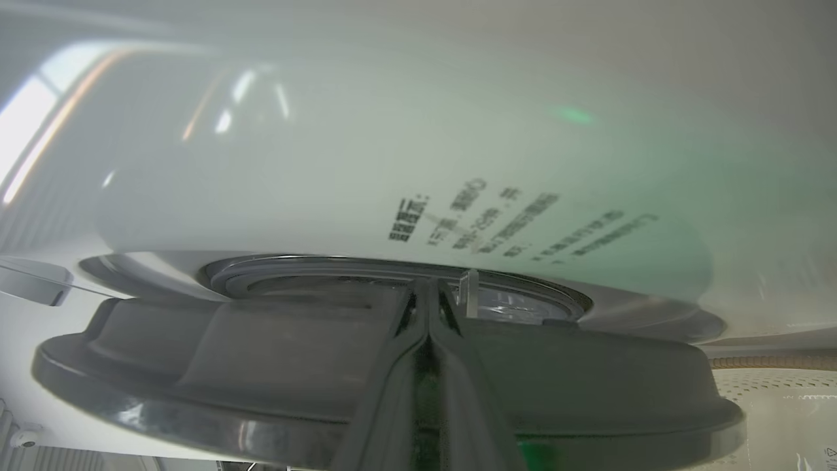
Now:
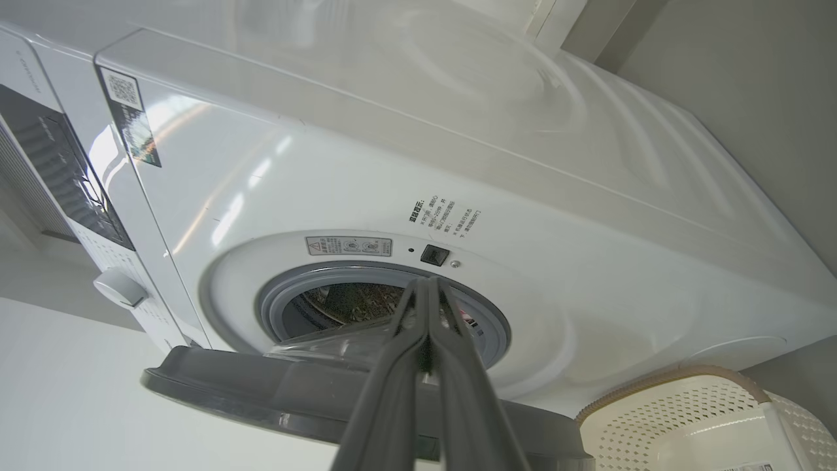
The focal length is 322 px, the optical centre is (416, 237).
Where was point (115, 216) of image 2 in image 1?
out of view
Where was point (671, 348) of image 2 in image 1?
out of view
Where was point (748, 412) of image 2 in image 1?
out of view
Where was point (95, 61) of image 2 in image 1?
out of view
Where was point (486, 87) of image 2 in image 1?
out of view
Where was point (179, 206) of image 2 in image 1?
out of view
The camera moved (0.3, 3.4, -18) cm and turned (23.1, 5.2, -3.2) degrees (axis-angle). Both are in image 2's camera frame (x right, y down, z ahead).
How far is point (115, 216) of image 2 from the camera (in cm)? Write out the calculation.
Match in image 1: out of view, so can't triangulate
Estimated depth ≈ 26.5 cm
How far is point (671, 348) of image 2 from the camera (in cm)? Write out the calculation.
Match in image 1: out of view, so can't triangulate
Estimated depth ≈ 34.2 cm
